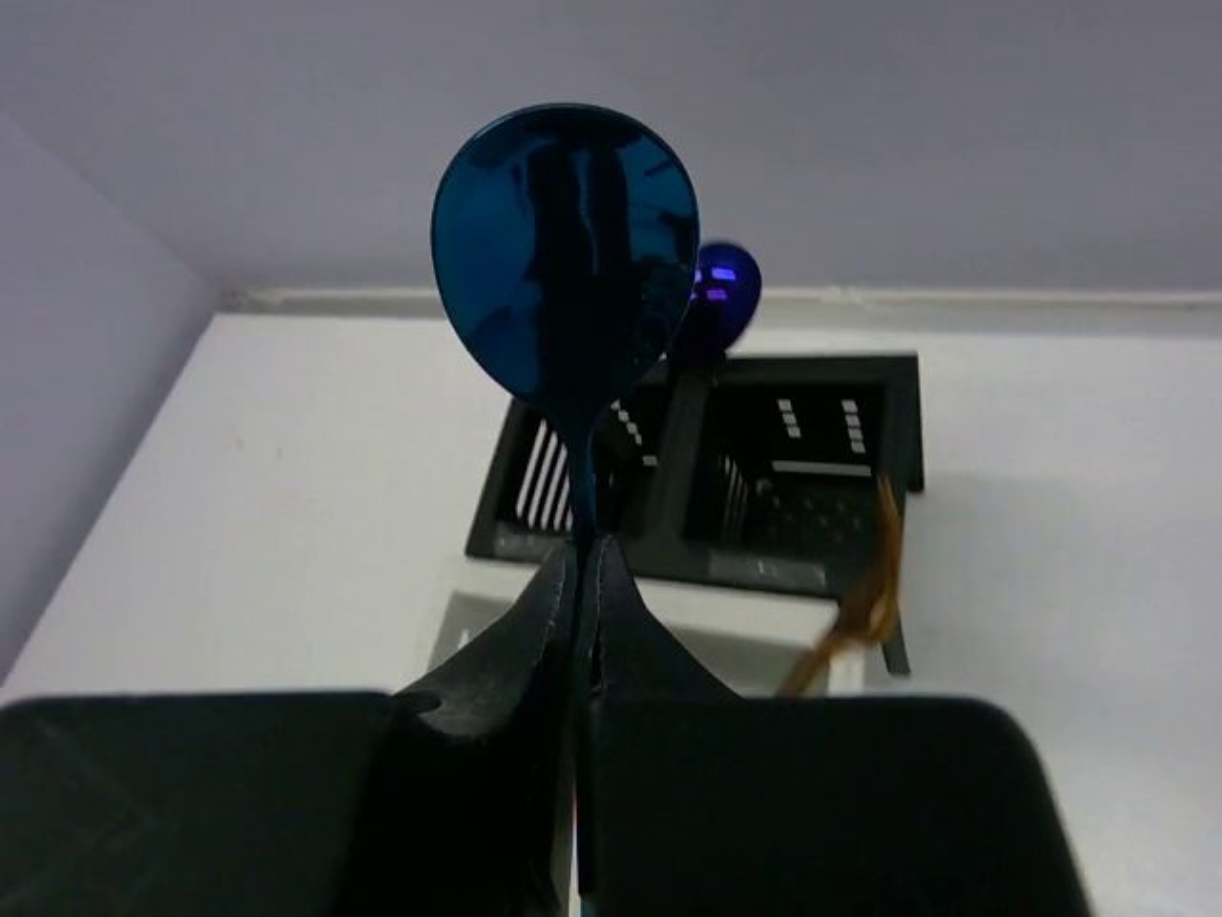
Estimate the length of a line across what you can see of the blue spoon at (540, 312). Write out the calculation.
True size ≈ 3.6 cm
Edges: (434, 269), (657, 360)
Apparent size = √((657 − 434)² + (360 − 269)²) = 241 px
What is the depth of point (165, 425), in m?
0.686
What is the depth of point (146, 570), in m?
0.605
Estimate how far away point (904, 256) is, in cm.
45.3
